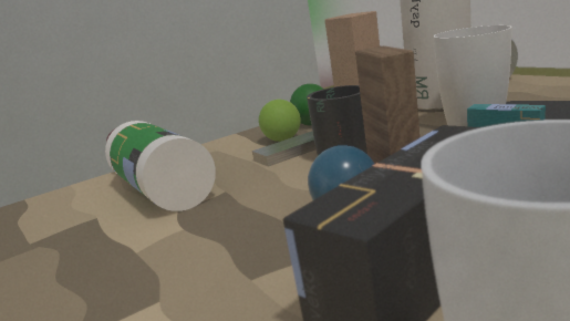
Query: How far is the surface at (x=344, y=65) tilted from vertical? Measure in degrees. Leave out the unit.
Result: 0
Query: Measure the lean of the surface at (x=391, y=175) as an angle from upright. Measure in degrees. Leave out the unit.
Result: 90
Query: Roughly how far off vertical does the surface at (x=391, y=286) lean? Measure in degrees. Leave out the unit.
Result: 0
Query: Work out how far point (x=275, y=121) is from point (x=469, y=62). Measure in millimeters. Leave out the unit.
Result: 176
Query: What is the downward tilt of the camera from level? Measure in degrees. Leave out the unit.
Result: 18
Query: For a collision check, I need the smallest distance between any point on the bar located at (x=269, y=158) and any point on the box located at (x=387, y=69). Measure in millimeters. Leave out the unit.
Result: 97
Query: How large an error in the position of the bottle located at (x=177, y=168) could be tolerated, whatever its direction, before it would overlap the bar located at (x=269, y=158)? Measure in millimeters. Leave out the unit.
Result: 56
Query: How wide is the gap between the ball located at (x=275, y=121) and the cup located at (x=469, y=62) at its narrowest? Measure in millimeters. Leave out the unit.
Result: 130
